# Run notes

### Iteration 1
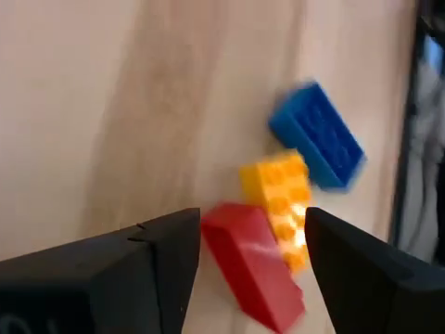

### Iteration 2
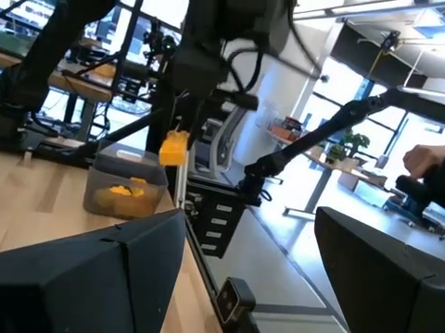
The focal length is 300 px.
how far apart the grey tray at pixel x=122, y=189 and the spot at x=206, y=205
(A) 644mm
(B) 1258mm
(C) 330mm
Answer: C
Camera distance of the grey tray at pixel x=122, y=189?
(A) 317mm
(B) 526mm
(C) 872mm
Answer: B
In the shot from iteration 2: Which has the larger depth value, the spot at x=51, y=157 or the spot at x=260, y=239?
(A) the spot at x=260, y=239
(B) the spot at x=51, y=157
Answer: A
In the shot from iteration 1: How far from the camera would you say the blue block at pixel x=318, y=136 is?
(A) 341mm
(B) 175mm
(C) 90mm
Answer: B
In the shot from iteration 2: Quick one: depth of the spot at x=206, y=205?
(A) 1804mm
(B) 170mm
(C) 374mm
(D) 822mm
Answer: D
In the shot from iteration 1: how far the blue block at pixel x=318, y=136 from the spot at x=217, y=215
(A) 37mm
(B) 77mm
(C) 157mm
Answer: B
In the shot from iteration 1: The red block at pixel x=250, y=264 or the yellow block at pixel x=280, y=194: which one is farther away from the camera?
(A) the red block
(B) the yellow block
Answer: B
